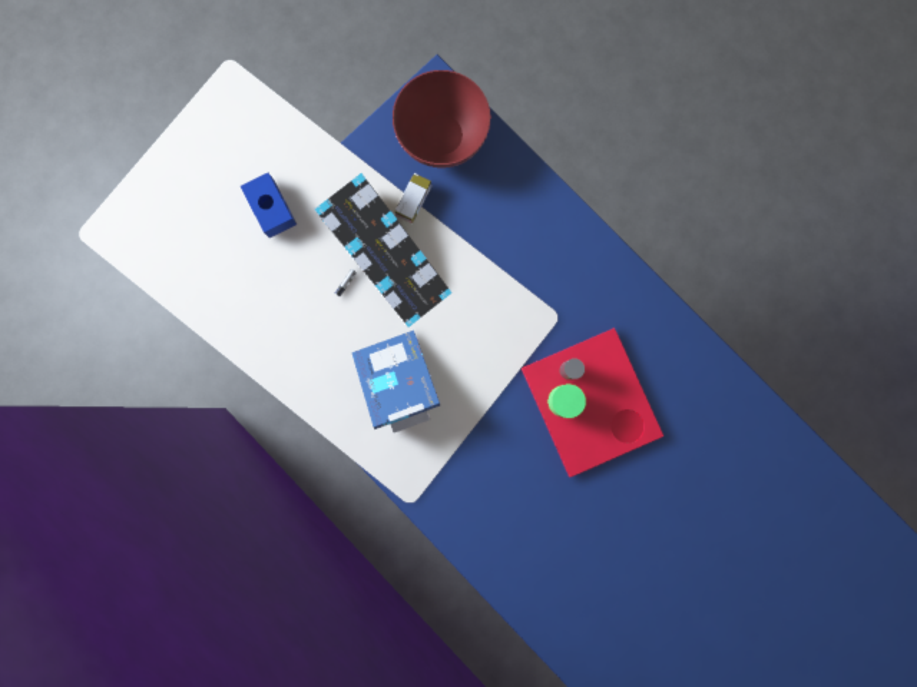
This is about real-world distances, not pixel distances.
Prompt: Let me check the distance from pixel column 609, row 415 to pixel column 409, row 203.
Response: 42 centimetres

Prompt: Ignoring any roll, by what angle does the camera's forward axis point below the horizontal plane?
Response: 85°

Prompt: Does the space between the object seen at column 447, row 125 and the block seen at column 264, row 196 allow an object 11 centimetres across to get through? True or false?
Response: true

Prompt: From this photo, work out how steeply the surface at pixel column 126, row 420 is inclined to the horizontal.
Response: 90°

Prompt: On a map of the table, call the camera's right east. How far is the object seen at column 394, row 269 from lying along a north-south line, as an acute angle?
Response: 41°

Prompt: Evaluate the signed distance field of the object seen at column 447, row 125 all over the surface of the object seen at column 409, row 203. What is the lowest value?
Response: 2 centimetres

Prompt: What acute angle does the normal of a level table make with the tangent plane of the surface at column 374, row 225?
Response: 69°

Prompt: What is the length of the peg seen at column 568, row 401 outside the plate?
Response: 4 centimetres

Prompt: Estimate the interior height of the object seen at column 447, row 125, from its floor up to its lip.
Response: 7 centimetres

